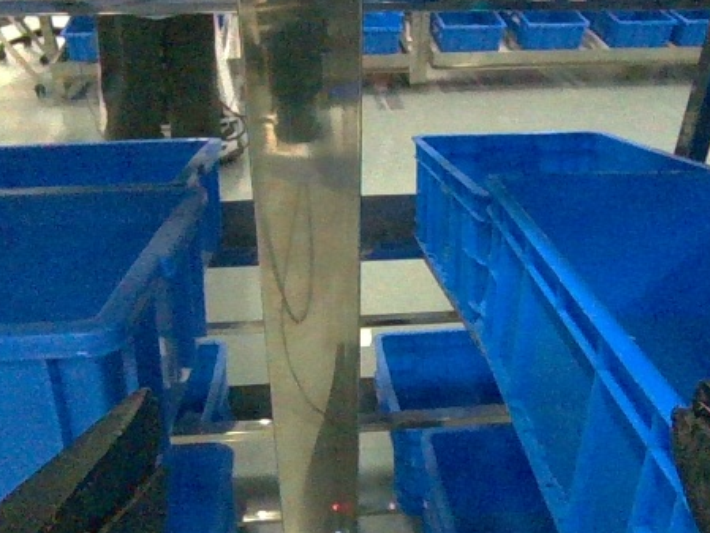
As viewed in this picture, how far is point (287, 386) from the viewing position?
26.1cm

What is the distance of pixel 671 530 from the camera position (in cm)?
28.5

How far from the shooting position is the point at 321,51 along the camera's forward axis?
193 mm

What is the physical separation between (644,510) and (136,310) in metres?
0.29

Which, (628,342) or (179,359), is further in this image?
(179,359)

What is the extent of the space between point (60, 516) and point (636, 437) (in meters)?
0.31

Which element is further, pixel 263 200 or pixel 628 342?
pixel 628 342

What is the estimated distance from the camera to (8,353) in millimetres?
336

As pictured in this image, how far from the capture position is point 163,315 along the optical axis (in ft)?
1.60

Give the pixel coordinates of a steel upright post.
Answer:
[298, 253]

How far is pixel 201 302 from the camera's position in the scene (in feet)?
2.17

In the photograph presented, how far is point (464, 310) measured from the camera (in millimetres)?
720

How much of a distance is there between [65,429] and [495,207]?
386 millimetres

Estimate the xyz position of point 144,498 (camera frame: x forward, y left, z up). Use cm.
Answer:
(9.3, 3.0, -3.4)

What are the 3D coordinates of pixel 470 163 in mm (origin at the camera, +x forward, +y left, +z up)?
(1022, -186, 167)

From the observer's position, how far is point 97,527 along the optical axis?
0.262 feet

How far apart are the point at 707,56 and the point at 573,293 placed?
0.79 meters
